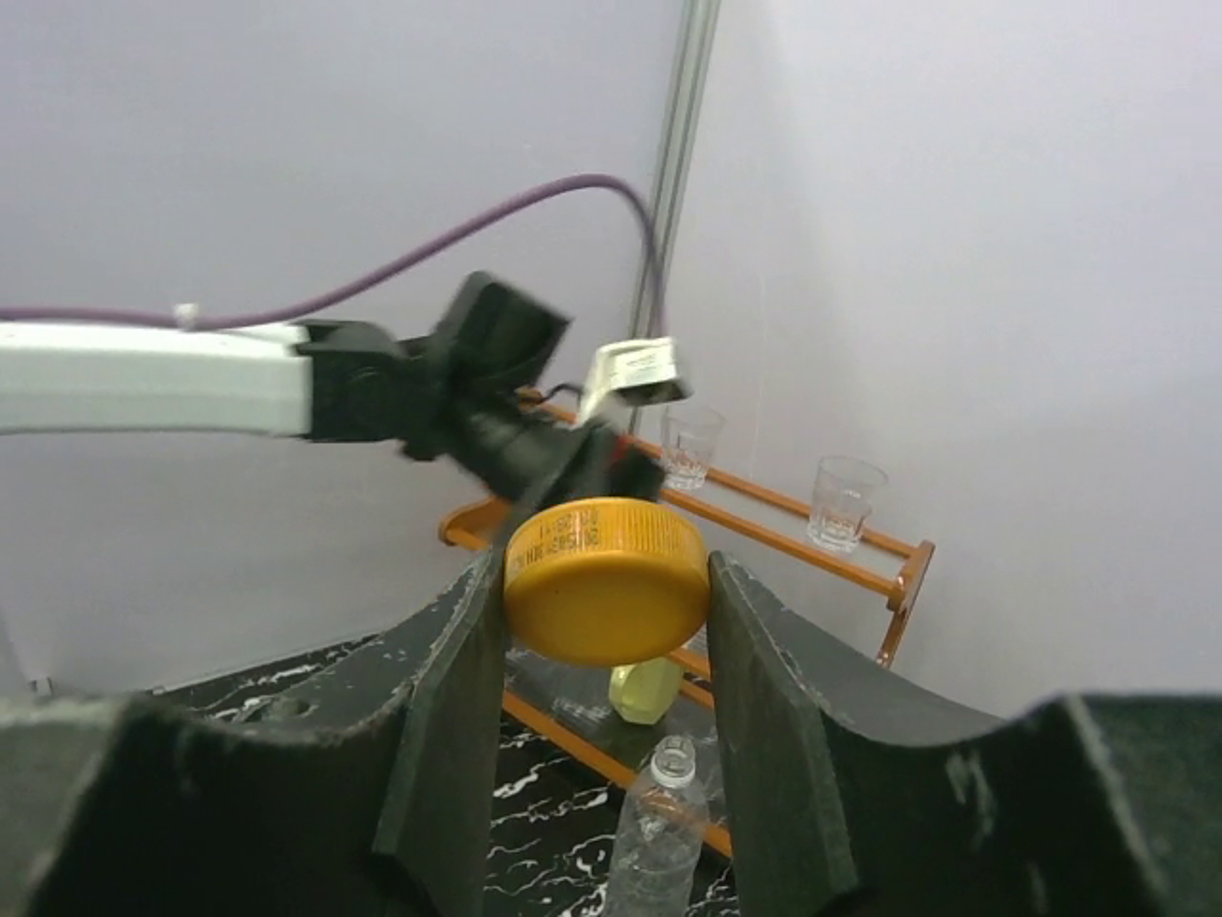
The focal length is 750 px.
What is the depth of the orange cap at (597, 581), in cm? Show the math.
Actual span ≈ 3.5 cm
Endpoints: (505, 581), (707, 581)
Span in the image = 707 - 505 = 202 px
Depth = focal length × actual span / span in the image = 750 × 3.5 / 202 = 13.0 cm
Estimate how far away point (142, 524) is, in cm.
76.0
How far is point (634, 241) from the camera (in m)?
1.011
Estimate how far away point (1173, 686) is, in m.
0.644
